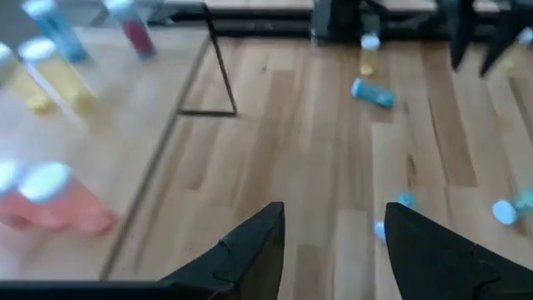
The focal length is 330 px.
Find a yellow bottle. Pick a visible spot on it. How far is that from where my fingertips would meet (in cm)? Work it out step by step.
Where the fingertips would meet: pixel (341, 218), depth ~ 11.0 cm
Yellow bottle: pixel (40, 56), depth ~ 26.9 cm
Ahead = object depth - fingertip depth = 26.9 - 11.0 = 15.9 cm
Right of the fingertips ~ -23.5 cm
Down from the fingertips ~ -10.6 cm
Straight-line distance = sqrt(ahead**2 + right**2 + down**2) = sqrt(15.9**2 + (-23.5)**2 + (-10.6)**2) = 30.3 cm
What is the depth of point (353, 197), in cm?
41.2
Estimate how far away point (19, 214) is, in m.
0.22
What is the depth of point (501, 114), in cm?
48.3
